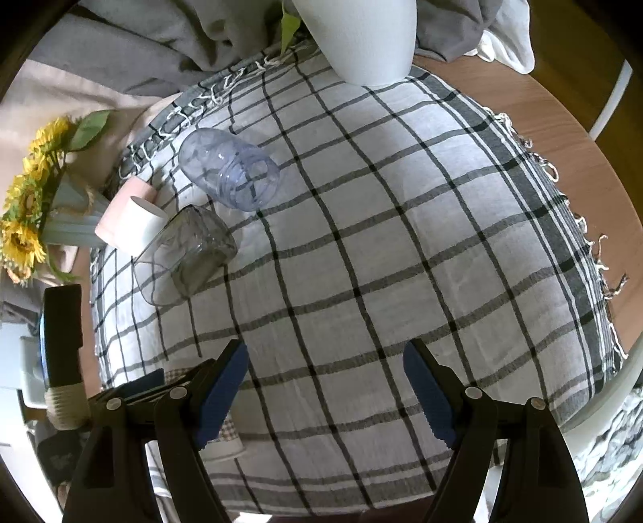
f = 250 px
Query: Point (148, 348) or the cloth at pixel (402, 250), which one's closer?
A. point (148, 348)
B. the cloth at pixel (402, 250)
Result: B
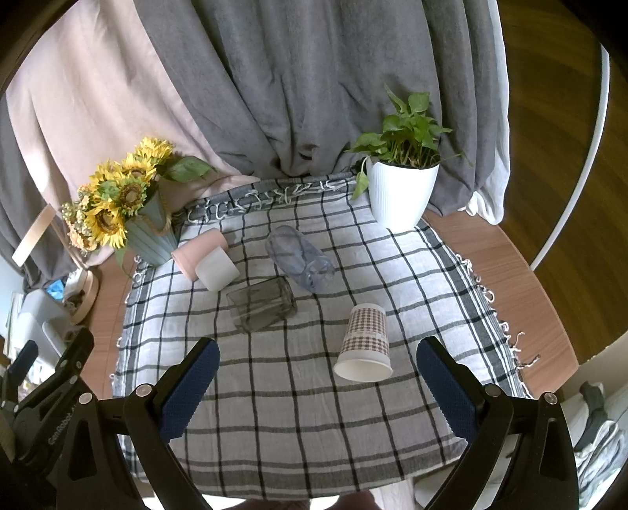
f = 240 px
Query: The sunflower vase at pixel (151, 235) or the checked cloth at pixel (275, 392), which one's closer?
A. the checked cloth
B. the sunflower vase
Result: A
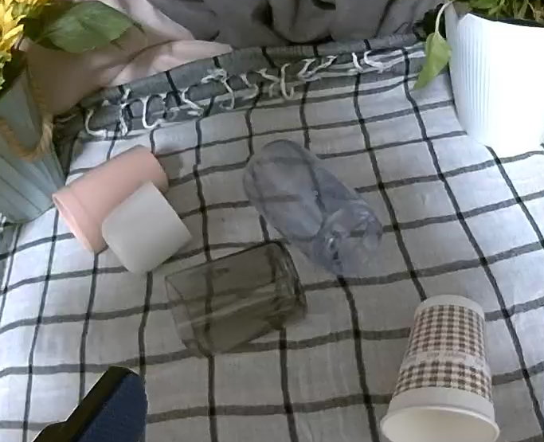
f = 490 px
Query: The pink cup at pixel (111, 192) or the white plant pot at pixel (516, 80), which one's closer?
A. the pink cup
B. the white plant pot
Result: B
